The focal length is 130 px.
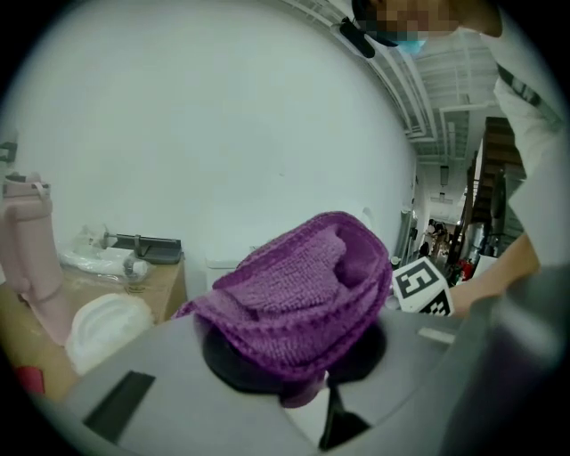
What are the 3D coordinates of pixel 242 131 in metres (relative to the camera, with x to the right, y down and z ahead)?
(-0.201, -0.439, 0.523)

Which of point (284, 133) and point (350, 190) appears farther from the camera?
point (350, 190)

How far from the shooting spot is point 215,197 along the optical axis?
53.0 cm

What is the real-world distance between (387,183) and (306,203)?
126.8cm

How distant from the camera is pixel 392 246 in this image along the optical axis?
1.771 metres

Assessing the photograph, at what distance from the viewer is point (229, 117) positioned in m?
0.477

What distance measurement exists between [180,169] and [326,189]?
0.792 meters

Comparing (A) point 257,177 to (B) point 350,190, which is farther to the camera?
(B) point 350,190

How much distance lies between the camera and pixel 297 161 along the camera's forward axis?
697 mm

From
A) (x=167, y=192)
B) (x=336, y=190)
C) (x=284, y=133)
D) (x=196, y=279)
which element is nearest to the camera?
(x=167, y=192)

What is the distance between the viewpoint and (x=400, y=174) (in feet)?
5.097

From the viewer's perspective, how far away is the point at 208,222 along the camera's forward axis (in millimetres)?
534

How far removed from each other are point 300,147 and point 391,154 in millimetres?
1457

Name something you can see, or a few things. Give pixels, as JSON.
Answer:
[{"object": "purple cloth", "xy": [301, 287]}]

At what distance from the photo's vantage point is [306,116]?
0.662 metres

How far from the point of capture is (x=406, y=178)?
1757 mm

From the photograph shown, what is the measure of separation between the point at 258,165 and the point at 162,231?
518 mm

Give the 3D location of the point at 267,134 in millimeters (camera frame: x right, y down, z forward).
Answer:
(-94, -460, 583)
